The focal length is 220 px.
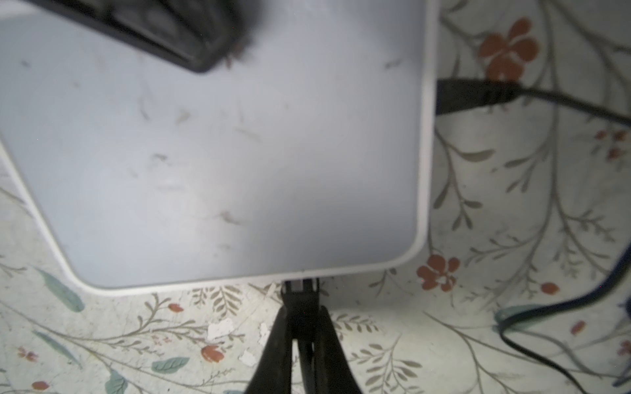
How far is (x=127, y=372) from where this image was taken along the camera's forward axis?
0.122 m

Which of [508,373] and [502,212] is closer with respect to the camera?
[502,212]

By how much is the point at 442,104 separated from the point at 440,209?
1.39 inches

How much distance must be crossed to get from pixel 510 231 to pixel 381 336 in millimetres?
70

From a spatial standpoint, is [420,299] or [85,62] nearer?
[85,62]

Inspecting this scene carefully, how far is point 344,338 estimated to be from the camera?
10.8 centimetres

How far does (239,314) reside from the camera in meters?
0.104

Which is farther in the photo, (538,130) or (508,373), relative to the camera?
(508,373)

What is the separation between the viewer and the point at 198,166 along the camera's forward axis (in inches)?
2.26

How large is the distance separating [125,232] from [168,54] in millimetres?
48

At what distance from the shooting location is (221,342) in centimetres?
11.1

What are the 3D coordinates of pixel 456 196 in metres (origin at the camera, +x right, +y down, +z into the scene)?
(0.055, 0.002, 0.080)

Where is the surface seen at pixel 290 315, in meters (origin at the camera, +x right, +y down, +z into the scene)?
(-0.005, 0.042, 0.081)

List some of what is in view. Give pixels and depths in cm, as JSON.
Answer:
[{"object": "white switch", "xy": [239, 154], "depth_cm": 5.7}, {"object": "black plug", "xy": [470, 96], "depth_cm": 6.8}]

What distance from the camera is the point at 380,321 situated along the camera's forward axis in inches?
4.08

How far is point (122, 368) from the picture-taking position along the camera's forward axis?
0.396 ft

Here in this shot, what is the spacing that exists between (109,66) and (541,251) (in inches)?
5.97

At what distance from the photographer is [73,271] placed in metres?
0.068
